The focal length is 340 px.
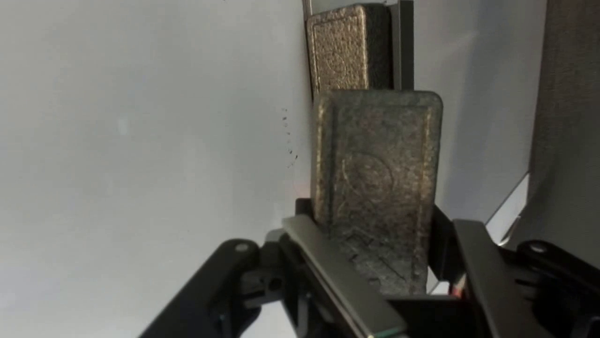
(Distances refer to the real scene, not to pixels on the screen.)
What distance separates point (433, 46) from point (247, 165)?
26.3cm

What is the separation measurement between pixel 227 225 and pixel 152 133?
0.257 ft

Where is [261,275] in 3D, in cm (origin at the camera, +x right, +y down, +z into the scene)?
(-1.3, 3.4, 11.0)

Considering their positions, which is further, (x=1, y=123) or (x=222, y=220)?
(x=222, y=220)

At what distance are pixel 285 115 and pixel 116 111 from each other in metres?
0.11

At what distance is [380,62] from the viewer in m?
0.22

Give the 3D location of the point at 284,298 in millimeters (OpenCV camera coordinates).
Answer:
(-6, 44, 118)

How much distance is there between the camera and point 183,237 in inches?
8.26

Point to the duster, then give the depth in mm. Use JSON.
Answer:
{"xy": [379, 164], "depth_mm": 135}

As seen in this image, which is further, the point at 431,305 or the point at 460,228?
the point at 460,228

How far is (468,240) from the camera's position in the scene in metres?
0.12

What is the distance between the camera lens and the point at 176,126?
0.644 ft

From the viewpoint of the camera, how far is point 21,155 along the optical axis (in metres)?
0.15

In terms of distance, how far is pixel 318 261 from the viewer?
0.10m

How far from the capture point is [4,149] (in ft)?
0.47

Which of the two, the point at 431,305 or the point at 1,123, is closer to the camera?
the point at 431,305

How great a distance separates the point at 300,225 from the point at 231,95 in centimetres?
12.0

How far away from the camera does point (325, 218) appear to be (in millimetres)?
138
